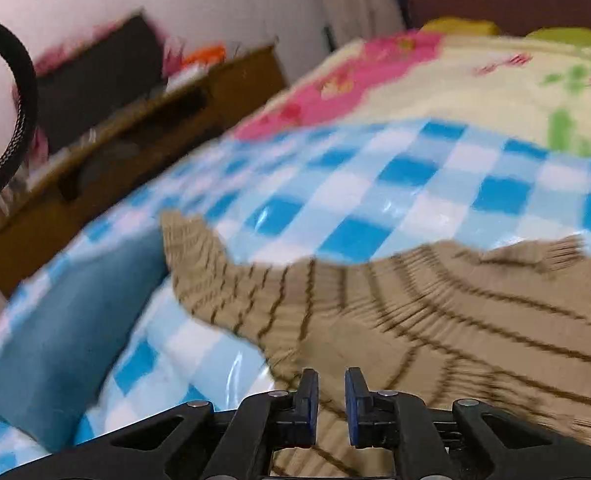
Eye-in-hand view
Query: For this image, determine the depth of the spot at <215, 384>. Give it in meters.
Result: 0.254 m.
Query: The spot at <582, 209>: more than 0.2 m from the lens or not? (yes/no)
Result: Yes.
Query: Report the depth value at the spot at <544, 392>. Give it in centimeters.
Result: 15.9 cm.
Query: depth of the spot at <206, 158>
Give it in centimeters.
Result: 77.3 cm.
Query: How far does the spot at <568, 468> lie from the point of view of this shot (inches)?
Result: 1.7 in.
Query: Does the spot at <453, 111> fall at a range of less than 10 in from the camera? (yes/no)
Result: No.
